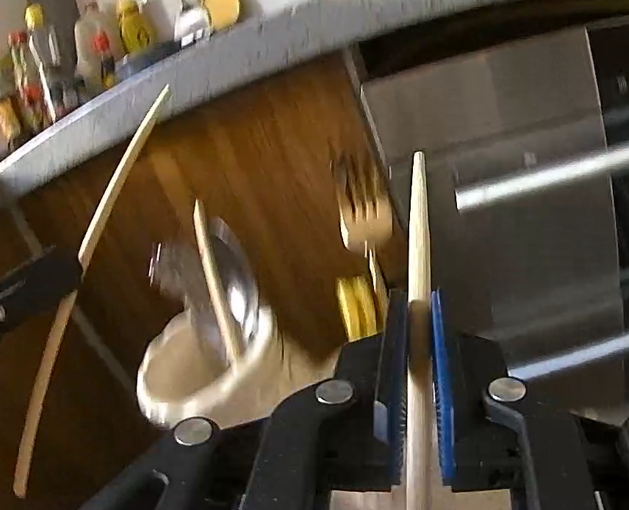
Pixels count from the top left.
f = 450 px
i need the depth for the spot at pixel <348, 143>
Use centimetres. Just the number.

38.7

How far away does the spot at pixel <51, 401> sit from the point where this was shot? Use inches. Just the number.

20.3

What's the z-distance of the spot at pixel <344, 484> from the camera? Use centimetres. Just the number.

7.2

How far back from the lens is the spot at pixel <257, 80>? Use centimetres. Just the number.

37.3

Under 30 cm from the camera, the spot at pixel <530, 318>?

No

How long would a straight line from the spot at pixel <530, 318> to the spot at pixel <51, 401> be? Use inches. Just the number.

24.1

